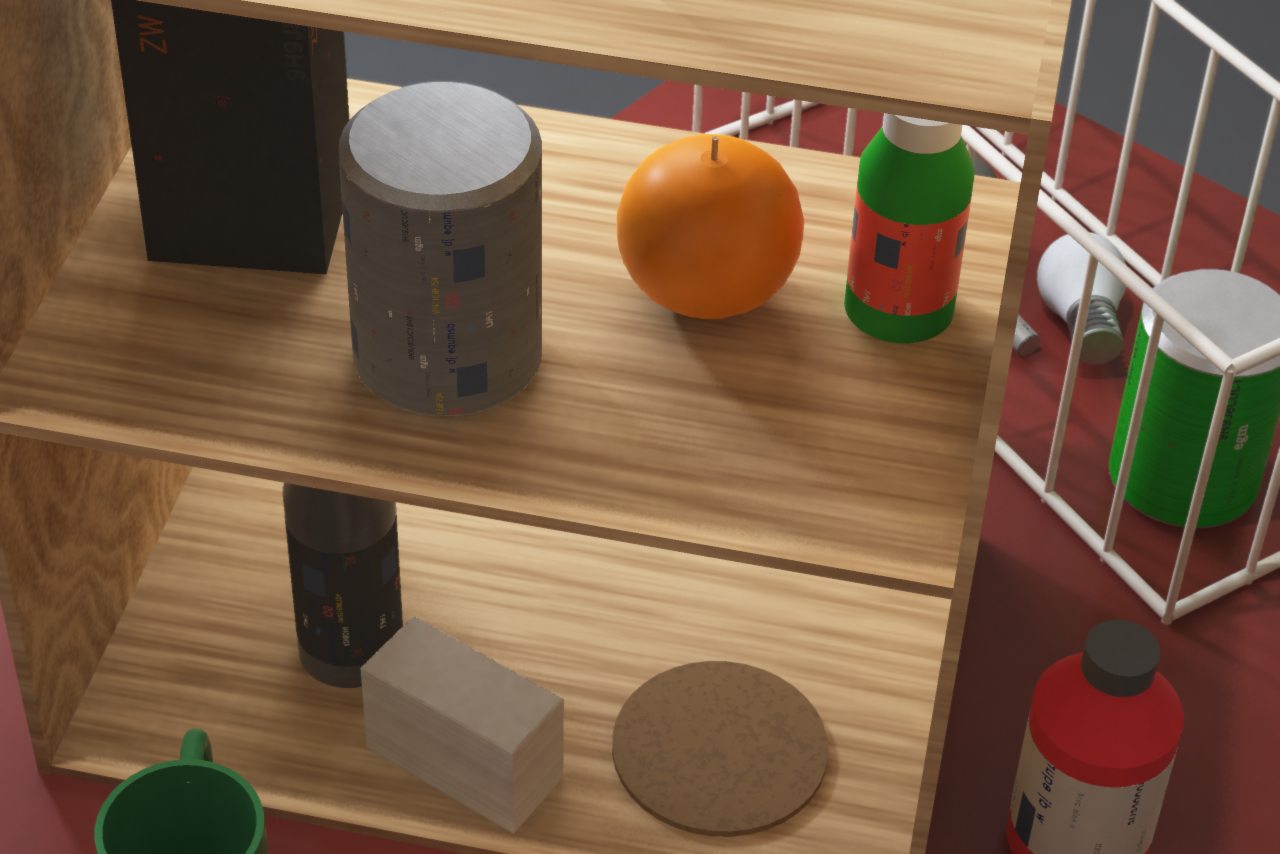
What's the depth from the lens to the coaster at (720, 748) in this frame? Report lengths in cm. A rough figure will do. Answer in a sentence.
From the lens, the coaster at (720, 748) is about 115 cm away.
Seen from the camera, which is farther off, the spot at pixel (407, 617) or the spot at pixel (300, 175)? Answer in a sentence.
Given the spot at pixel (407, 617) and the spot at pixel (300, 175), the farther one from the lens is the spot at pixel (407, 617).
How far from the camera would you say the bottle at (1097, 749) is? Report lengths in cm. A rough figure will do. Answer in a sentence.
In this image, the depth of the bottle at (1097, 749) is roughly 105 cm.
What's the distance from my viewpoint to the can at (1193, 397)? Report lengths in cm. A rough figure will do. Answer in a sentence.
The can at (1193, 397) sits 120 cm from the camera.
